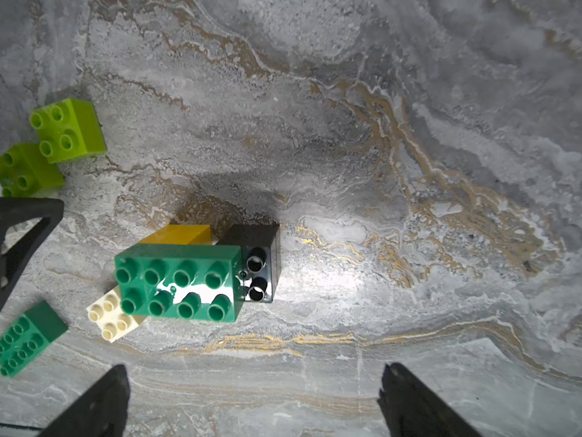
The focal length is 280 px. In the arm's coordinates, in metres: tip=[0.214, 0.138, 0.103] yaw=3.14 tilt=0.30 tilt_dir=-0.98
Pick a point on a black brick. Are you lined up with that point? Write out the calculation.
Black brick: pixel (259, 269)
Where the gripper would land: (284, 277)
Error right in the picture ≈ -0.011 m
Error up in the picture ≈ 0.016 m
Picture right, in the arm's axes = (cos(yaw), sin(yaw)) = (cos(3.14), sin(3.14)) = (-1.000, 0.002)
Picture up, in the arm's axes = (-sin(yaw), cos(yaw)) = (-0.002, -1.000)
Move = error right × picture right + error up × picture up = -0.011 × (-1.000, 0.002) + 0.016 × (-0.002, -1.000) = (0.011, -0.016) m
Target = tip + move = (0.214, 0.138) + (0.011, -0.016) = (0.225, 0.122) m
Distance to move = √(0.011² + (-0.016)²) = 0.019 m
Lined up (within 0.02 m)? 0.019 < 0.02, so yes
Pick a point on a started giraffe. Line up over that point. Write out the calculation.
Started giraffe: pixel (178, 281)
Where the gripper would land: (284, 277)
Error right in the picture ≈ -0.046 m
Error up in the picture ≈ 0.015 m
Picture right, in the arm's axes = (cos(yaw), sin(yaw)) = (cos(3.14), sin(3.14)) = (-1.000, 0.002)
Picture up, in the arm's axes = (-sin(yaw), cos(yaw)) = (-0.002, -1.000)
Move = error right × picture right + error up × picture up = -0.046 × (-1.000, 0.002) + 0.015 × (-0.002, -1.000) = (0.046, -0.015) m
Target = tip + move = (0.214, 0.138) + (0.046, -0.015) = (0.260, 0.123) m
Distance to move = √(0.046² + (-0.015)²) = 0.048 m
Already lined up (within 0.02 m)? 0.048 ≥ 0.02, so no
